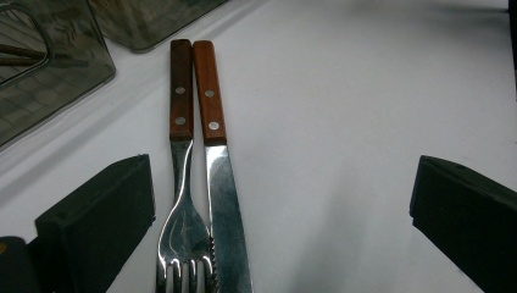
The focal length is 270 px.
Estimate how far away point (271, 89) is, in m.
0.191
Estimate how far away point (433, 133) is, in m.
0.177
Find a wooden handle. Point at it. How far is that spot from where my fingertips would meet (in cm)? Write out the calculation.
Where the fingertips would meet: at (281, 164), depth ≈ 11.4 cm
Wooden handle: at (209, 93), depth ≈ 17.0 cm
Forward = object depth - fingertip depth = 17.0 - 11.4 = 5.6 cm
Right of the fingertips ≈ -4.1 cm
Down from the fingertips ≈ -4.2 cm
Straight-line distance = √(forward² + right² + down²) = √(5.6² + (-4.1)² + (-4.2)²) = 8.1 cm
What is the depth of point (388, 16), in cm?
27.7
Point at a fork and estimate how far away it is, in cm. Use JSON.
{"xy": [183, 242], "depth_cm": 12.0}
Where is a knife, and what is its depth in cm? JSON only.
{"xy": [227, 228], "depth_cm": 12.4}
